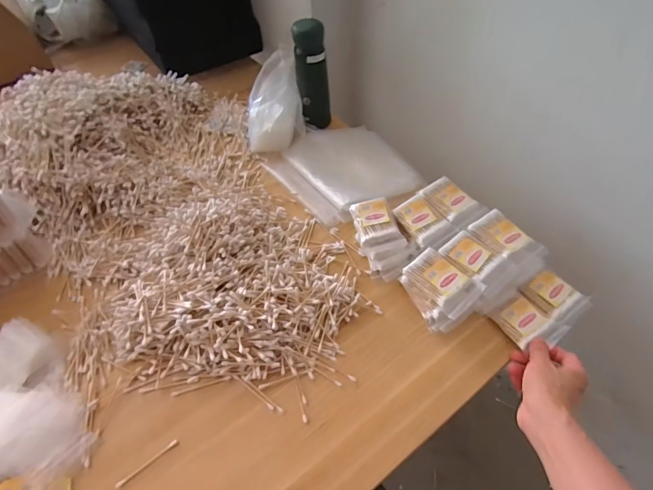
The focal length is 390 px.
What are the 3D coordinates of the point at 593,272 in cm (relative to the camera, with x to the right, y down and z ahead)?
(44.6, 4.6, 63.3)

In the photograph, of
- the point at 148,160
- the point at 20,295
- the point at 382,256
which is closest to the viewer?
the point at 382,256

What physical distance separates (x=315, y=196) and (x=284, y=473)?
1.278ft

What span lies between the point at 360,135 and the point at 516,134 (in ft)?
0.903

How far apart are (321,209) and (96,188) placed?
0.349 meters

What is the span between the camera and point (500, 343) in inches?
19.16

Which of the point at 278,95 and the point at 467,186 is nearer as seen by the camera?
the point at 278,95

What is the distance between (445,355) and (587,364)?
383mm

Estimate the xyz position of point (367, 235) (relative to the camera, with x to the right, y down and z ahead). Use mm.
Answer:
(57, -12, 534)

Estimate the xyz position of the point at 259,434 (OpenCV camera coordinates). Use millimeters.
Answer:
(-74, 210, 439)

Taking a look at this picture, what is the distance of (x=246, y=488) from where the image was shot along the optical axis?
16.16 inches

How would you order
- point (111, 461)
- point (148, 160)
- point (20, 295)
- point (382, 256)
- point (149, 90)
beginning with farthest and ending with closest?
1. point (149, 90)
2. point (148, 160)
3. point (20, 295)
4. point (382, 256)
5. point (111, 461)

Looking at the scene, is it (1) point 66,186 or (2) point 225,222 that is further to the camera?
(1) point 66,186

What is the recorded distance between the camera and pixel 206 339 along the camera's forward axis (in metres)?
0.473

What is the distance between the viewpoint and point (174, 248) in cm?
53.2

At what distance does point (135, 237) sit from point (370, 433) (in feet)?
1.461

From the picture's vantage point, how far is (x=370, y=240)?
534 mm

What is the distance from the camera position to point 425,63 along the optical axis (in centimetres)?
73.3

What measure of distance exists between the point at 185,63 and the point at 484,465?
1.087 m

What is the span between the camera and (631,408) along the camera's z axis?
644 millimetres

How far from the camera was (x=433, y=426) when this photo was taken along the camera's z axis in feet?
1.431

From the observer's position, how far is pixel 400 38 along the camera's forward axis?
0.735m

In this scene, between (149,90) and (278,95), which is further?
(149,90)
